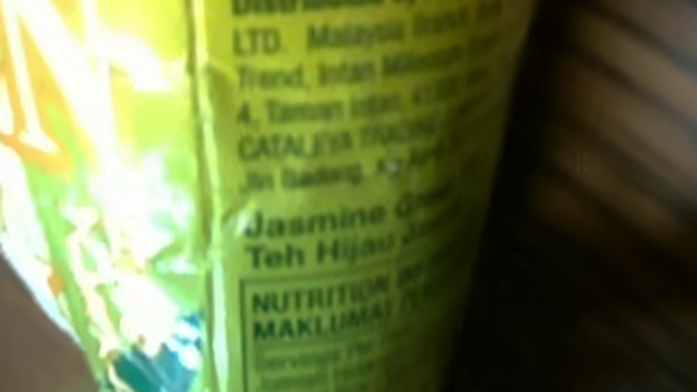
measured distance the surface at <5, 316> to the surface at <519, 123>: 196 mm.
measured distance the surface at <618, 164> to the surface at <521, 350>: 29 mm.
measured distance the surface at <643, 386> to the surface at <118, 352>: 58 mm.
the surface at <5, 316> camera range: 224 mm.
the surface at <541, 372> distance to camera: 94 mm.
